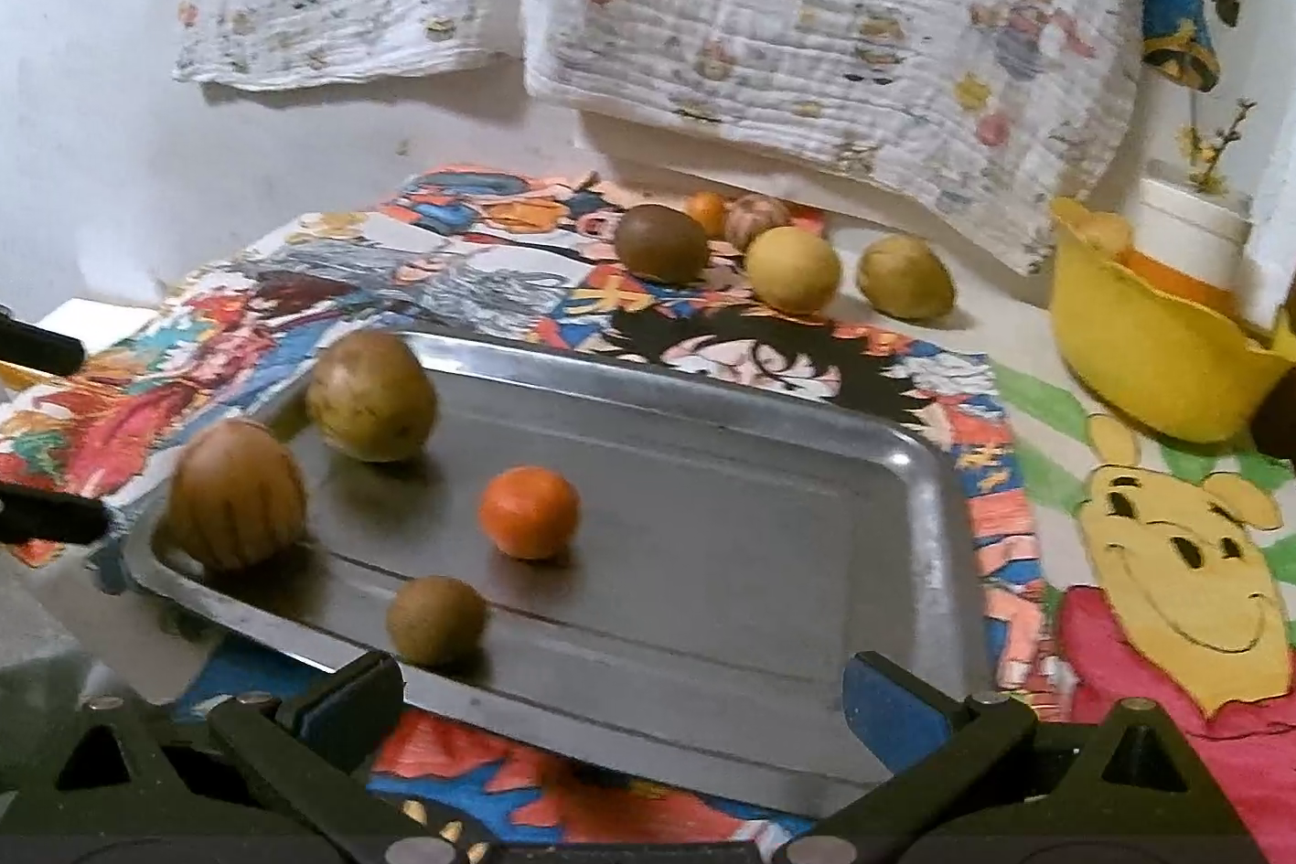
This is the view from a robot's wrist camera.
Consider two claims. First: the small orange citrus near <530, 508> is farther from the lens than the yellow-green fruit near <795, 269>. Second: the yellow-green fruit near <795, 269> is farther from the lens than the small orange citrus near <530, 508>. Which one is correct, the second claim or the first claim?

the second claim

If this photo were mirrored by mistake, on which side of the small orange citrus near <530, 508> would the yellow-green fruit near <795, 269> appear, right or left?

left

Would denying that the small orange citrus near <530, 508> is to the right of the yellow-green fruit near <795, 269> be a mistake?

no

